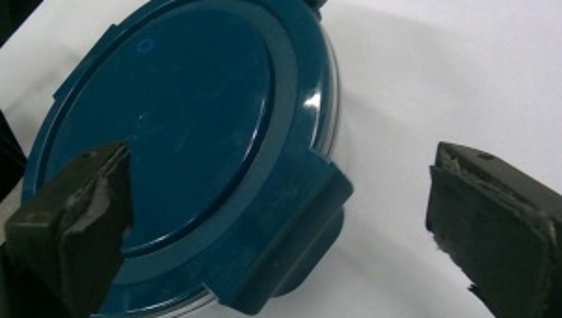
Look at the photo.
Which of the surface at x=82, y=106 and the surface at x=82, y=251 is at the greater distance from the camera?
the surface at x=82, y=106
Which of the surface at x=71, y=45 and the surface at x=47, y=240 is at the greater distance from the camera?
the surface at x=71, y=45
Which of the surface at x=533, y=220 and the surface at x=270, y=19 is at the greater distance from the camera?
the surface at x=270, y=19
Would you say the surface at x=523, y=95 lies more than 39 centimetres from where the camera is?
no
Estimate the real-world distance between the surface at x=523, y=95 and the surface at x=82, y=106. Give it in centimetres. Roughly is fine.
19 centimetres
